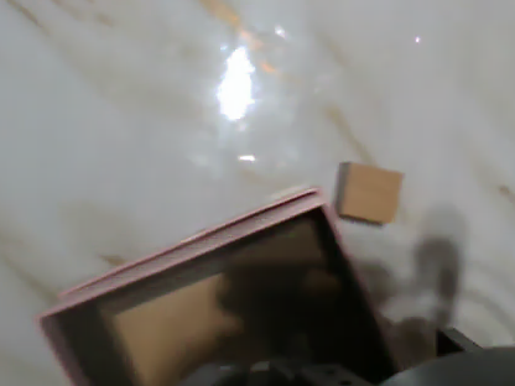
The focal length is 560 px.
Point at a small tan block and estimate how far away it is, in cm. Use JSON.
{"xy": [369, 187], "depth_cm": 30.3}
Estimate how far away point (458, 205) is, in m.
0.337
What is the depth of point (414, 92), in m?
0.328
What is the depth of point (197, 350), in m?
0.269
